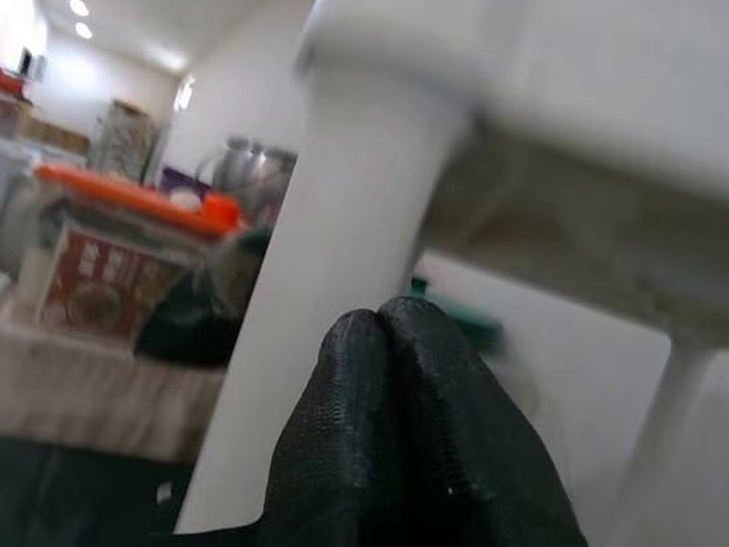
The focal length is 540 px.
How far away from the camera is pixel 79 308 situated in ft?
3.002

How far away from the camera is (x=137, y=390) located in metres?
0.956

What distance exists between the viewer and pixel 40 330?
35.10 inches

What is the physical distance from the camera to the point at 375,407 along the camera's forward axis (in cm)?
6.8

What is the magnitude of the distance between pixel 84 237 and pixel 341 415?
96.0cm

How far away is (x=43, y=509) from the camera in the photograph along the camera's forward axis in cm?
51.6

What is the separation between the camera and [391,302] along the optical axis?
93 millimetres

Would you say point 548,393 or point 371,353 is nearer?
point 371,353

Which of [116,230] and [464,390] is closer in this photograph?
[464,390]

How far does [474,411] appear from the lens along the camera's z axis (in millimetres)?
66

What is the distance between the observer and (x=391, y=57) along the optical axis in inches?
4.86

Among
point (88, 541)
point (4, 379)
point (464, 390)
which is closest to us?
point (464, 390)

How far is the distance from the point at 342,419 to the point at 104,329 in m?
0.989

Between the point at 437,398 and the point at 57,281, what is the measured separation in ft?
3.219

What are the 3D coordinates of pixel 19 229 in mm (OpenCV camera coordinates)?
(-601, -76, 918)

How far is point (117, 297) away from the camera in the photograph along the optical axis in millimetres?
936

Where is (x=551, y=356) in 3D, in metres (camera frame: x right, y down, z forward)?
(0.298, 0.132, 0.880)

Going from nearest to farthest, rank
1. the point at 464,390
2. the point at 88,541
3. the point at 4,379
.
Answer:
the point at 464,390, the point at 88,541, the point at 4,379

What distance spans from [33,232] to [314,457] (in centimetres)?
100.1

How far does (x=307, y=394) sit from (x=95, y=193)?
0.957 m

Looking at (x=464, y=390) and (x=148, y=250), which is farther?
(x=148, y=250)

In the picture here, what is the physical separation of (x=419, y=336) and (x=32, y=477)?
62.8 cm

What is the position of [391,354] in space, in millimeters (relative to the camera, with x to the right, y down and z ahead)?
(4, 12, 81)
